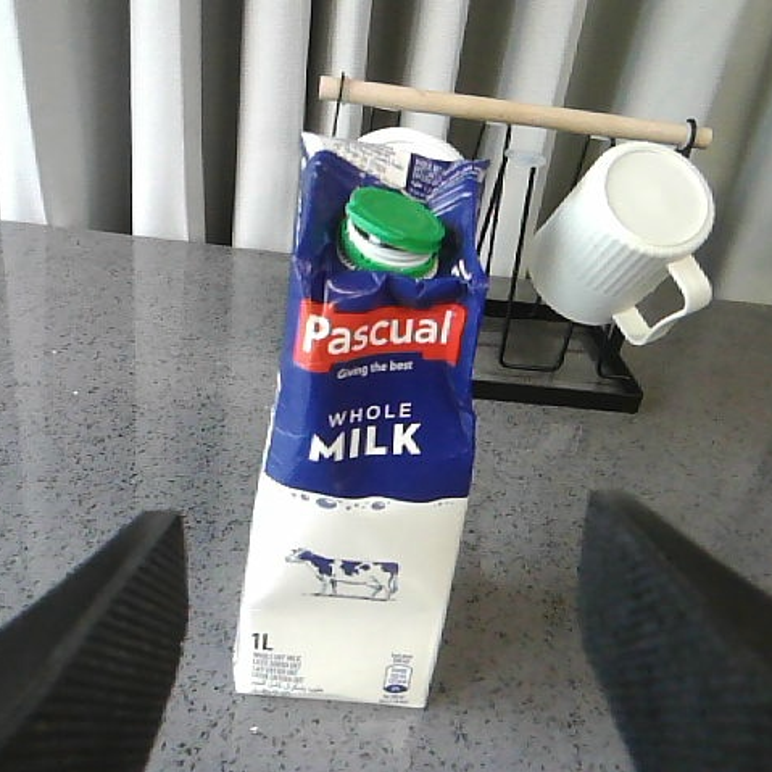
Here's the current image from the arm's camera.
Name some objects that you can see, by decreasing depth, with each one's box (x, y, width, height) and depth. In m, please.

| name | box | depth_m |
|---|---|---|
| black dish rack | [319, 74, 392, 340] | 0.571 |
| white mug | [527, 142, 187, 203] | 0.439 |
| blue white milk carton | [234, 151, 253, 557] | 0.245 |

